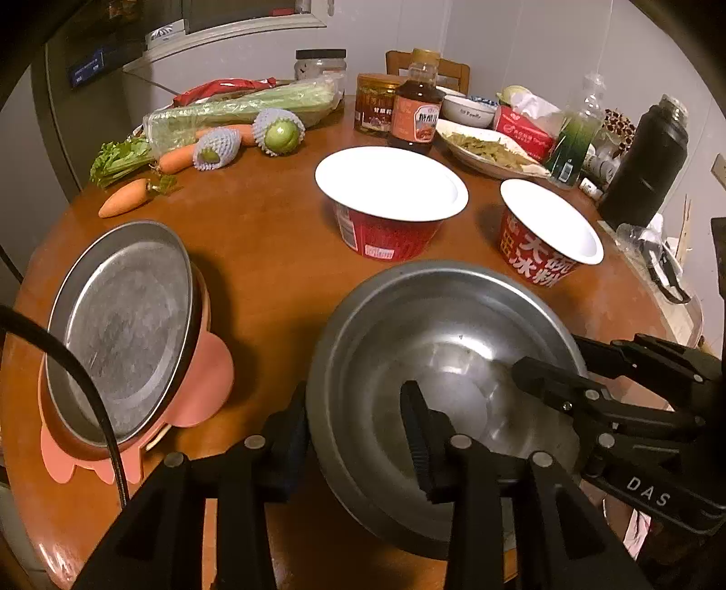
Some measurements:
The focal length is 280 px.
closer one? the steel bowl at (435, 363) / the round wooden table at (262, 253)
the steel bowl
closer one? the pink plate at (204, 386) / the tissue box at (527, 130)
the pink plate
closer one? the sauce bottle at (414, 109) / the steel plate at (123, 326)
the steel plate
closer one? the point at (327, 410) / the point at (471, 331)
the point at (327, 410)
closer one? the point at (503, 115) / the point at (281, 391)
the point at (281, 391)
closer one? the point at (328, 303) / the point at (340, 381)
the point at (340, 381)
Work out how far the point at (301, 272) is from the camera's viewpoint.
19.2 cm
